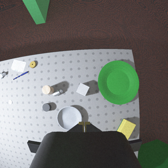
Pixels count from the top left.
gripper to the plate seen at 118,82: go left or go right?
Right.
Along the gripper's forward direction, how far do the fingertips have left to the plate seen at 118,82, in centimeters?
30.3 centimeters.
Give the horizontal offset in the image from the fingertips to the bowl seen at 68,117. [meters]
Left 0.064 meters.
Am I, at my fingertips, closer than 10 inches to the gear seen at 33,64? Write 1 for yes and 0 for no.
0
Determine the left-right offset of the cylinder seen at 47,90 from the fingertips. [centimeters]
Left 13.7 centimeters.
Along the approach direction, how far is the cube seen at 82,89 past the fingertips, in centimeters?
25.7 centimeters.
